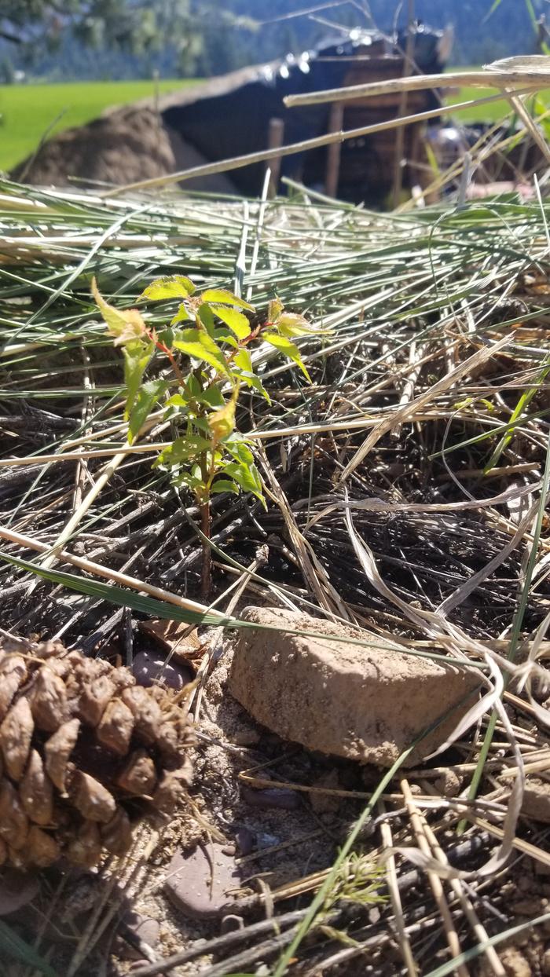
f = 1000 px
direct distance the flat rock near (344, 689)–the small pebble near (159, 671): 7.7 cm
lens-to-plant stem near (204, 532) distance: 43.1 cm
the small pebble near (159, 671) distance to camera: 40.1 cm
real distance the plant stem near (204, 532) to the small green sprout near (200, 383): 6.7 cm
